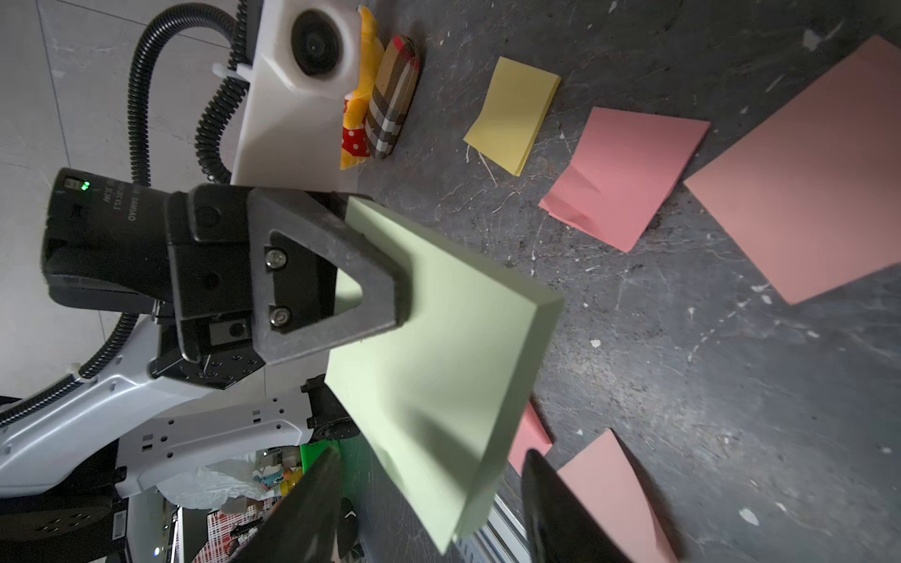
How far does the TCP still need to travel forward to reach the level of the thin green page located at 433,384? Approx. 6 millimetres.
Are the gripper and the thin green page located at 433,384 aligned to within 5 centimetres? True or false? True
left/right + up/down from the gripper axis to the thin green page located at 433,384 Left by 1 millimetre and up by 23 millimetres.
